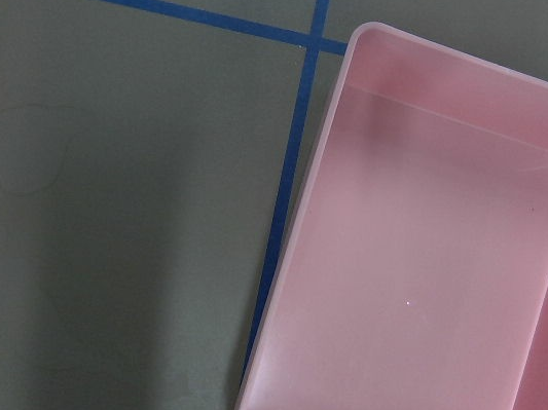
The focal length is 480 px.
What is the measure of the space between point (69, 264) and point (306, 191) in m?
0.204

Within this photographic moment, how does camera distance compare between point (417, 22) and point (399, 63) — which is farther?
point (417, 22)

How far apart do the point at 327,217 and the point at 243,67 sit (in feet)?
0.445

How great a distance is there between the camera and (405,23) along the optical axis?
1.248 ft

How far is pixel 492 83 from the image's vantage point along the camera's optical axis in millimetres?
302

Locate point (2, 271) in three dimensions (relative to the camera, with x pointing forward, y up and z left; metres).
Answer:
(0.364, -0.050, 0.204)

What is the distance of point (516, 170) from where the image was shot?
387mm

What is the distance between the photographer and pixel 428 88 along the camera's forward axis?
1.117ft

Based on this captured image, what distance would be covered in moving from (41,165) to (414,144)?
0.953ft

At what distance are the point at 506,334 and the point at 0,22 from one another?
466mm

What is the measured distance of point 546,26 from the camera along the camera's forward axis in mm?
389

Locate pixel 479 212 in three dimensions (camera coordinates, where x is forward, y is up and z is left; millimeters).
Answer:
(385, -6, -169)

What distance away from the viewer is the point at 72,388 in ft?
1.210

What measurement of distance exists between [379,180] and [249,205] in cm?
10.6

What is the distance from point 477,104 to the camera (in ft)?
1.120

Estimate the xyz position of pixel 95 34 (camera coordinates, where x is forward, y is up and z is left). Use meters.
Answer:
(0.364, 0.130, 0.136)

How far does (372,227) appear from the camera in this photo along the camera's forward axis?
37.9cm

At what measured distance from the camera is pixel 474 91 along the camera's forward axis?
323 millimetres

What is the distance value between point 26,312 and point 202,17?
262 millimetres

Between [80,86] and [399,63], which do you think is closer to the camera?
[399,63]

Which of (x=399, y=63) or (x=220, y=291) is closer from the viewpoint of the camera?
(x=399, y=63)
